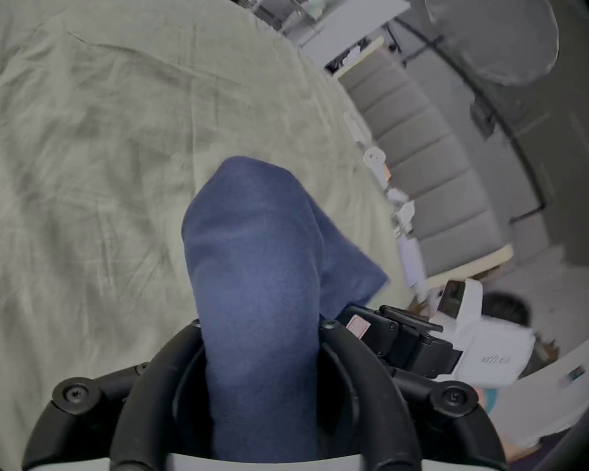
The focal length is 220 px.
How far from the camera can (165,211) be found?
0.132 metres

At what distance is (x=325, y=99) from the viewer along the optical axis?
61.0 cm

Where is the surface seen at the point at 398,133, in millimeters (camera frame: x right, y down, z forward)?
(472, -433, 836)

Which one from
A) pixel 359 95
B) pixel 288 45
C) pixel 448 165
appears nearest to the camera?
pixel 288 45

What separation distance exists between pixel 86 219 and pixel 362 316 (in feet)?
0.712

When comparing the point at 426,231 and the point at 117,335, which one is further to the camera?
the point at 426,231

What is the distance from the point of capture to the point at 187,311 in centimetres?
12.4

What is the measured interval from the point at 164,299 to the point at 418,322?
0.641ft

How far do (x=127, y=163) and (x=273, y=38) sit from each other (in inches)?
27.70

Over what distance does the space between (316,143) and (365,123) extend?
713mm

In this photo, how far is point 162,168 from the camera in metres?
0.136

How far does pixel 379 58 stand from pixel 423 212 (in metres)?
0.835

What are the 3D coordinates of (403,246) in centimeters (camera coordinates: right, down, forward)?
(37.4, 4.3, 70.2)

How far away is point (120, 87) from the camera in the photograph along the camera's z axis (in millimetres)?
112

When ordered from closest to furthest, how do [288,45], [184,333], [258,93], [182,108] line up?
[184,333] < [182,108] < [258,93] < [288,45]

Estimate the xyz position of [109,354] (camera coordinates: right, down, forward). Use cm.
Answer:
(-9.5, 6.8, 7.7)

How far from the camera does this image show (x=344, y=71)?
3.257ft

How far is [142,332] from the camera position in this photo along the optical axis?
0.097 m

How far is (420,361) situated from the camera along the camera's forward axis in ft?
0.452

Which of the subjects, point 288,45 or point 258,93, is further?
point 288,45

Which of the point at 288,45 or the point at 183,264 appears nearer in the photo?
the point at 183,264

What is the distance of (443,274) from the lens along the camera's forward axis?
734mm

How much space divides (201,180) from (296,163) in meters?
0.171
